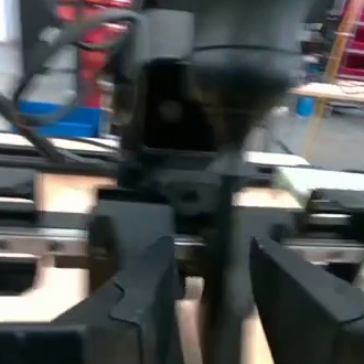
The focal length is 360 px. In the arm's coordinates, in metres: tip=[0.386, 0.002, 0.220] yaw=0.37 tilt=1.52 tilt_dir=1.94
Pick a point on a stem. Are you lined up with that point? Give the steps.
Stem: pixel (228, 263)
Going straight down, the gripper lands at: (208, 274)
Offset right in the picture ≈ 0.006 m
Offset up in the picture ≈ 0.003 m
Picture right, in the arm's axes = (cos(yaw), sin(yaw)) = (cos(0.37), sin(0.37)) = (0.932, 0.362)
Picture up, in the arm's axes = (-sin(yaw), cos(yaw)) = (-0.362, 0.932)
Move = offset right × picture right + offset up × picture up = 0.006 × (0.932, 0.362) + 0.003 × (-0.362, 0.932) = (0.005, 0.005) m
Goal = tip + move = (0.386, 0.002) + (0.005, 0.005) = (0.391, 0.007) m
Length of the move = √(0.005² + 0.005²) = 0.007 m
Lined up (within 0.02 m)? 0.007 < 0.02, so yes
